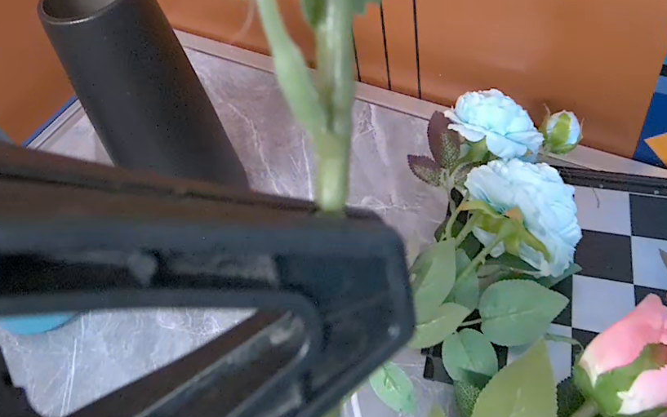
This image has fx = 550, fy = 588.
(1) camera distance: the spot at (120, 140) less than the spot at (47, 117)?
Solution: yes
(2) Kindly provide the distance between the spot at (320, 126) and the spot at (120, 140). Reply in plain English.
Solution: They're about 14.1 inches apart.
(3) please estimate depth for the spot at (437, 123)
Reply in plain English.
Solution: It's roughly 15.2 inches from the lens.
